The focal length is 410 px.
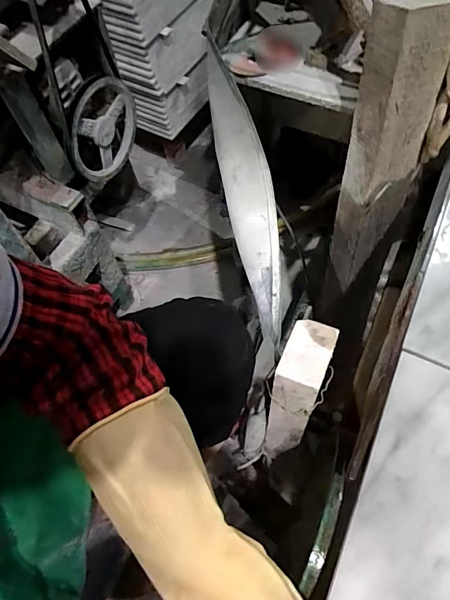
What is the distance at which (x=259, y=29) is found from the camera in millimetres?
749

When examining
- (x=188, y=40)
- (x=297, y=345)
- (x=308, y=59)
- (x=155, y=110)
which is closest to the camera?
(x=297, y=345)

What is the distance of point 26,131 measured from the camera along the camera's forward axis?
28.25 inches

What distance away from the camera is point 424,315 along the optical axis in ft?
1.40

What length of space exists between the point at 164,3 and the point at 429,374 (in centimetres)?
107.6

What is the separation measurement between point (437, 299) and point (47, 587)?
0.47 m

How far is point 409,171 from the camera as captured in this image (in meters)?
0.63

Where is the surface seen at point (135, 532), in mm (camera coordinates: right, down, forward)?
(-64, 166, 291)

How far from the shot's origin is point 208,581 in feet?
0.93

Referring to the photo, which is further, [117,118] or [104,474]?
[117,118]

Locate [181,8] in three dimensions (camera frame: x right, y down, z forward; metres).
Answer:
(-0.106, -0.718, 1.003)

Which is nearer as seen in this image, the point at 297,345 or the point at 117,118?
the point at 297,345

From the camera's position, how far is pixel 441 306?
0.43 meters

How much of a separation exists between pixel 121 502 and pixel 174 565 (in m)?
0.06

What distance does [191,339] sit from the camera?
398 mm

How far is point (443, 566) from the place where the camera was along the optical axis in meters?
0.32

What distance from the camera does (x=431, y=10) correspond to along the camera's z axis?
0.48 meters

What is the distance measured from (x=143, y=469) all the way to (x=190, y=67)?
110.3cm

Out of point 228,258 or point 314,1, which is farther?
point 228,258

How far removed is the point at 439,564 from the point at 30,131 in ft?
2.70

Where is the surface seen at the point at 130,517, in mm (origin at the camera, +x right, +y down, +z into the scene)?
(-68, 156, 292)

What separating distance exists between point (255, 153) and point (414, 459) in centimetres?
50.2

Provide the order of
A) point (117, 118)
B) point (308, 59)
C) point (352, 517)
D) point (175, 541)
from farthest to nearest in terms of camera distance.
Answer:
1. point (117, 118)
2. point (308, 59)
3. point (352, 517)
4. point (175, 541)
